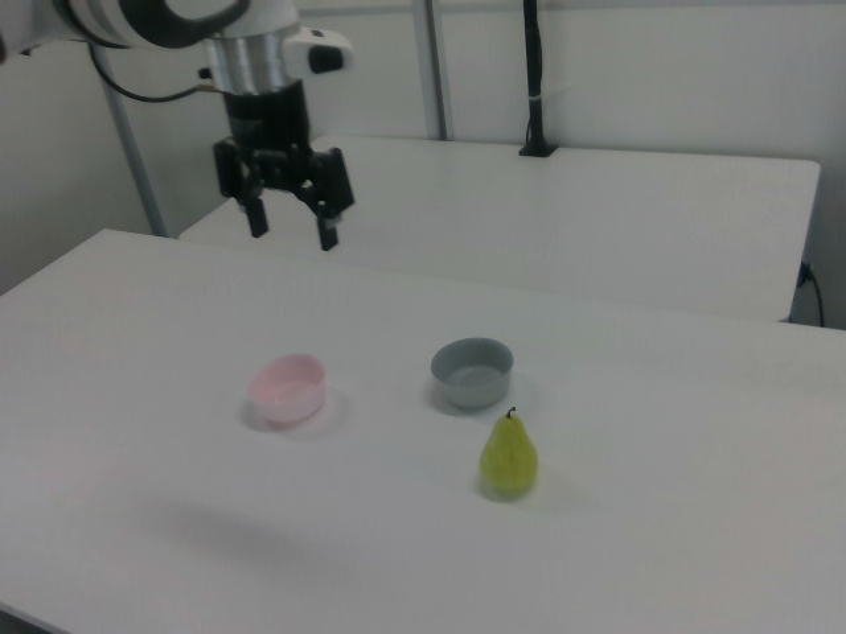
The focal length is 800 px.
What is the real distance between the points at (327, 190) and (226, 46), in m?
0.155
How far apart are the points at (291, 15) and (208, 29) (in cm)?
9.6
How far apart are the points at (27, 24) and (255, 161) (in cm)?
22.4
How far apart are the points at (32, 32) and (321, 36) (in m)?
0.239
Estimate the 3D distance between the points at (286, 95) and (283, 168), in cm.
7.2
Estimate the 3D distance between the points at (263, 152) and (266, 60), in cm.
10.4
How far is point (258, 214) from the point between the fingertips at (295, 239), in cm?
4.9
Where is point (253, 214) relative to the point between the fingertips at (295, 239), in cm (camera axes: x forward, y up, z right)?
0.0, 2.6, -4.4
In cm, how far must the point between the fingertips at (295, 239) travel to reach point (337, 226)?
6.1
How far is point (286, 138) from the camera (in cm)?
74.5
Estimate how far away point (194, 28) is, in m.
0.625
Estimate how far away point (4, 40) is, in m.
0.631
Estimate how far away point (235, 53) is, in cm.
69.1
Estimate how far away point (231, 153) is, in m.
0.811
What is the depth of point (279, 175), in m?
0.772
